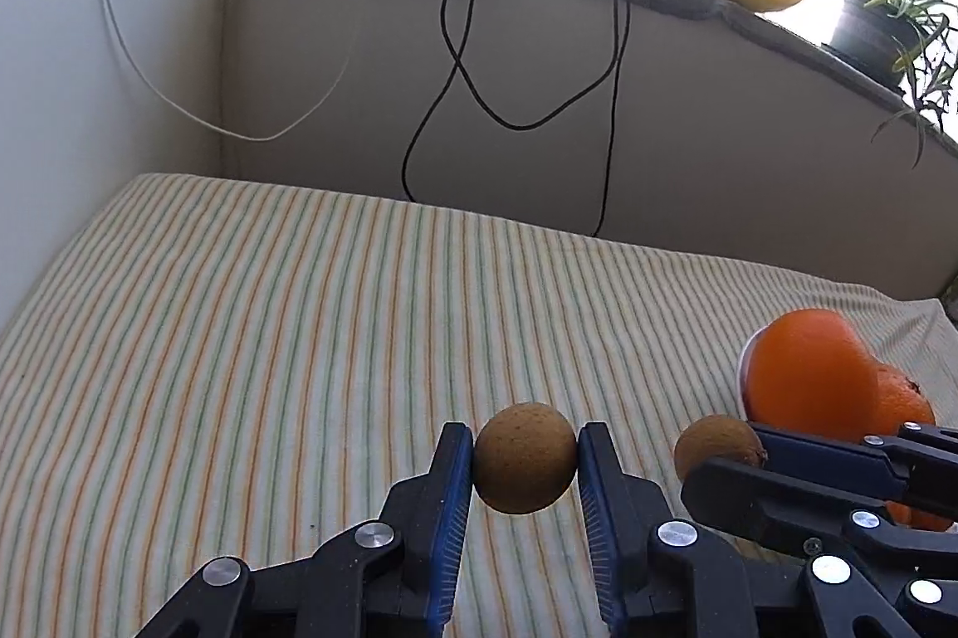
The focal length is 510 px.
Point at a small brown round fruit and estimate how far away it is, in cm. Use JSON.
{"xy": [524, 465], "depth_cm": 10.5}
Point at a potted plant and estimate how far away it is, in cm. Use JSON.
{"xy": [901, 30], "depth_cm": 41.1}
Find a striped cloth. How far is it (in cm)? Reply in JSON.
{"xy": [228, 367], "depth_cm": 19.5}
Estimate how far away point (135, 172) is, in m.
0.283
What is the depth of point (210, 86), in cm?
38.0
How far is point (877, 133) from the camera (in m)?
0.514
